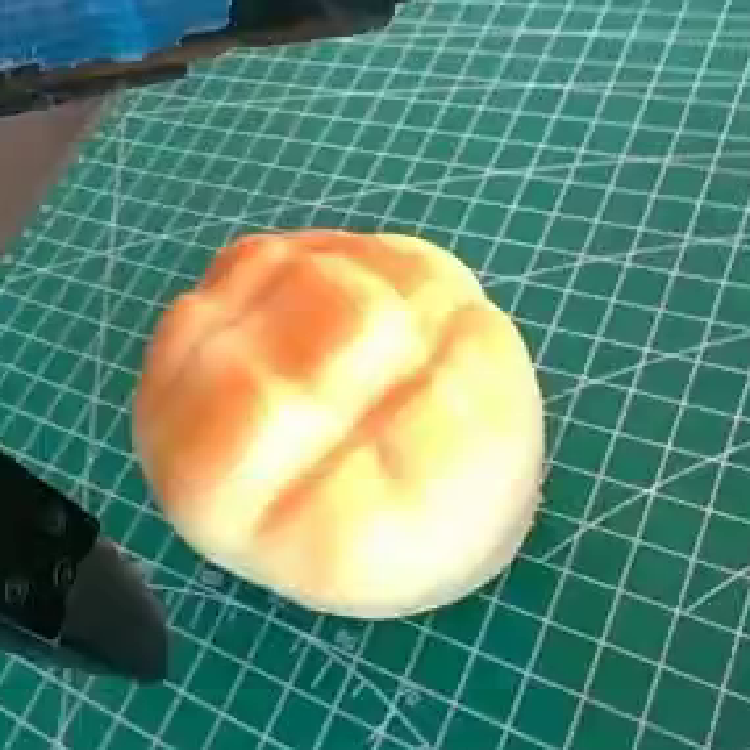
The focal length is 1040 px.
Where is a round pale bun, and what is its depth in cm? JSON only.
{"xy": [338, 419], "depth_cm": 17.4}
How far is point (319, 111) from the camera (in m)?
0.288
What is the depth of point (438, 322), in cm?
18.3
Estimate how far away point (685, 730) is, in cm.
16.4
